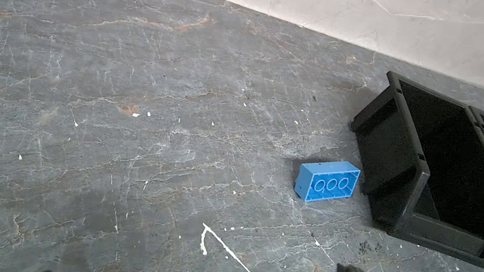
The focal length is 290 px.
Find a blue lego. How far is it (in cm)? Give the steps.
Location: (325, 181)
Opposite edges: (326, 162), (328, 198)
Size in the image = √((328 − 326)² + (198 − 162)²) = 36 px
Physical size ≈ 3.9 cm
Depth = focal length × physical size / size in the image = 290 × 3.9 / 36 = 31.4 cm
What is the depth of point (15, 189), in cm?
22.9
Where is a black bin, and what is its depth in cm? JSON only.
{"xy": [444, 198], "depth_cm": 35.3}
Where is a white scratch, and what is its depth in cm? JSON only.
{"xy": [206, 230], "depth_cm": 25.6}
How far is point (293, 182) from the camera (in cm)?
31.6
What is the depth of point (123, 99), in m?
0.310
